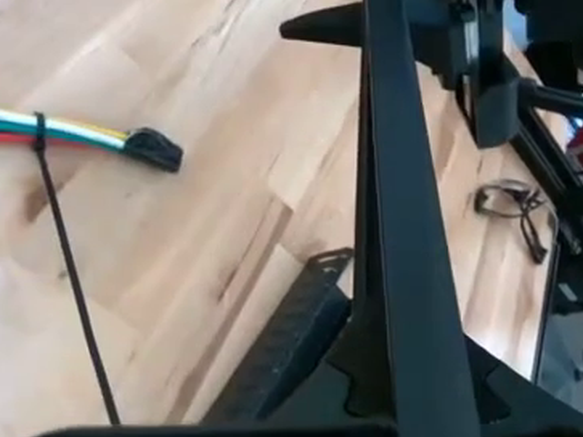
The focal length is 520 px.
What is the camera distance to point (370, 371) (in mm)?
69

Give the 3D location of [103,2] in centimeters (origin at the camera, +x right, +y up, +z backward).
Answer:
(-11.7, 13.6, -34.4)

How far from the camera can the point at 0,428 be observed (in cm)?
26.0

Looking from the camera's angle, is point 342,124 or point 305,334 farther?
point 342,124

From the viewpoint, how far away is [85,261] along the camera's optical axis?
302mm

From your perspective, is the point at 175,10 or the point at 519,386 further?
the point at 175,10

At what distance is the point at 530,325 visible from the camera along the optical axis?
594 millimetres

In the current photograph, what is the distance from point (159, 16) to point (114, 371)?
23.3 centimetres

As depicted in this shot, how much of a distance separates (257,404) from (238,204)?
136mm

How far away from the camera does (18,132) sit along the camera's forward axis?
29.1 cm

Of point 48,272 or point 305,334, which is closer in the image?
point 48,272

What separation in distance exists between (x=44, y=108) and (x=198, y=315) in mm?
149

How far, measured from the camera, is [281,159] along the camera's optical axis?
408 millimetres

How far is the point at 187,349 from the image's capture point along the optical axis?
1.070 ft

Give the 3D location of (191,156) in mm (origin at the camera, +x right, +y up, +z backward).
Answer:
(-65, 41, -359)

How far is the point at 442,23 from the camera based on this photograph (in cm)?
20.5

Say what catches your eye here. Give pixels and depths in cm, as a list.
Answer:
- thin dark ziptie (74, 289): 29.5 cm

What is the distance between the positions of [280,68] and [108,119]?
0.15 metres
